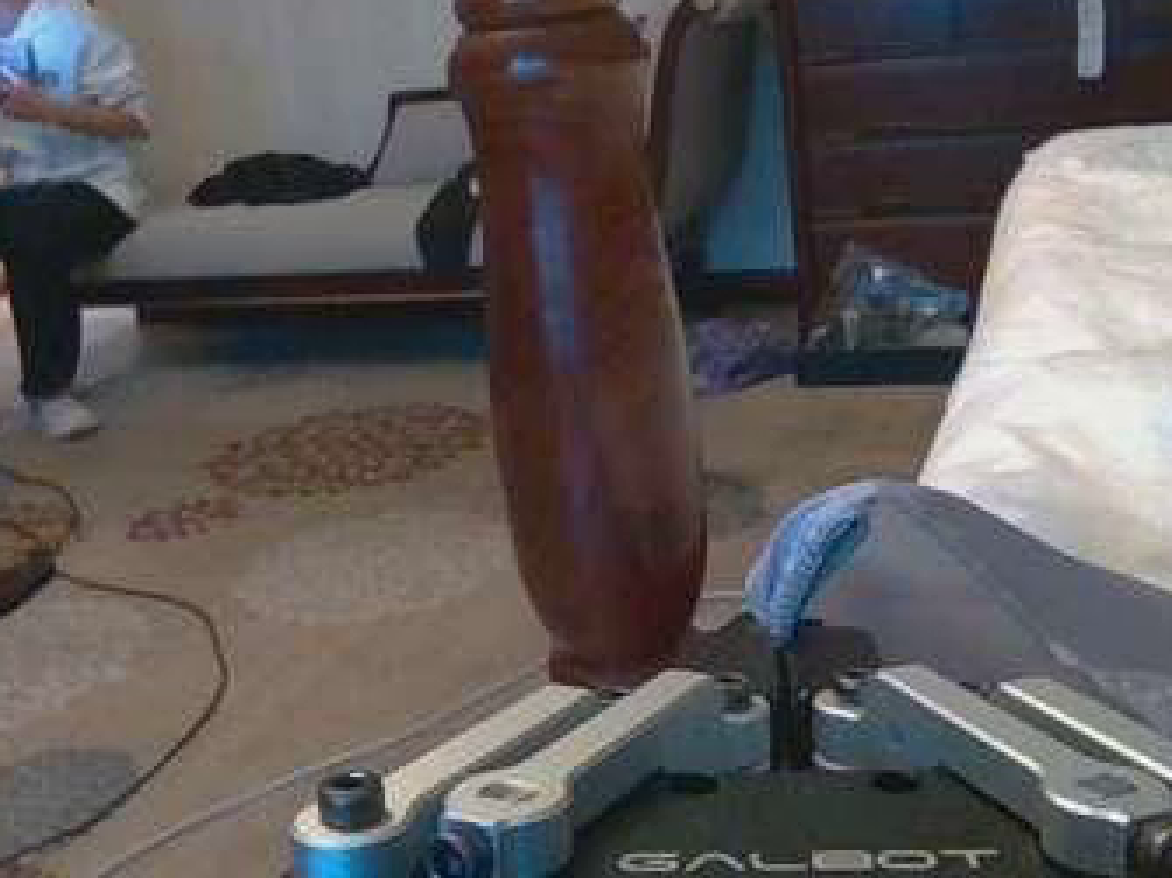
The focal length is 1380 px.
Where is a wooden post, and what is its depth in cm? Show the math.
Position in the image: (551, 71)
Endpoints: (458, 87), (645, 63)
Size in the image = sqrt((645 - 458)**2 + (87 - 63)**2) = 189 px
Actual size ~ 8.5 cm
Distance = focal length * actual size / size in the image = 1380 * 8.5 / 189 = 62.1 cm
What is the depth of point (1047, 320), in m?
0.877
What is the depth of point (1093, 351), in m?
0.773
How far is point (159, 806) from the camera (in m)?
1.571
